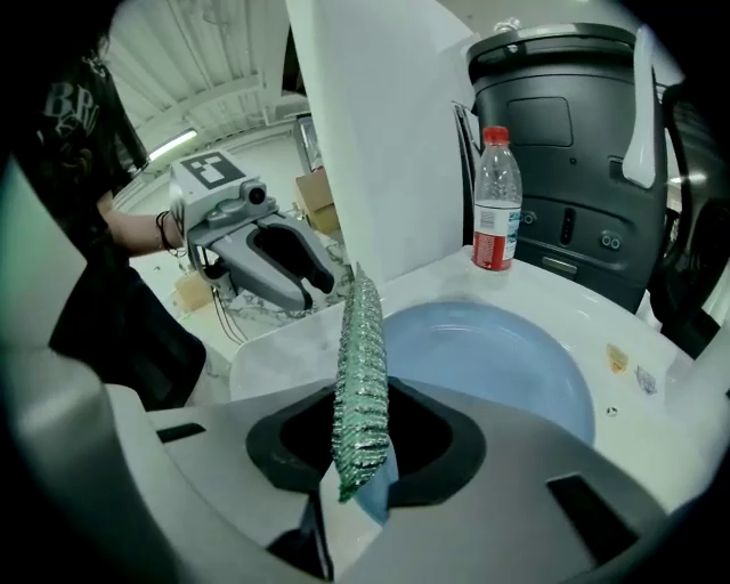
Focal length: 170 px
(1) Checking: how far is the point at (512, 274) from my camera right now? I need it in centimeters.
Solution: Approximately 23.6cm
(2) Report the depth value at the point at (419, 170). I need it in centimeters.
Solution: Approximately 27.2cm
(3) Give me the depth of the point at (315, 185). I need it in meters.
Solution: Approximately 1.108m
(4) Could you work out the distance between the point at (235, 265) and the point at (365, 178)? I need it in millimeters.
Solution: Approximately 229mm
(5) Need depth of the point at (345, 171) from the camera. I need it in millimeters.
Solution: Approximately 287mm
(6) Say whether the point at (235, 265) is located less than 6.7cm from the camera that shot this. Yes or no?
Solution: No
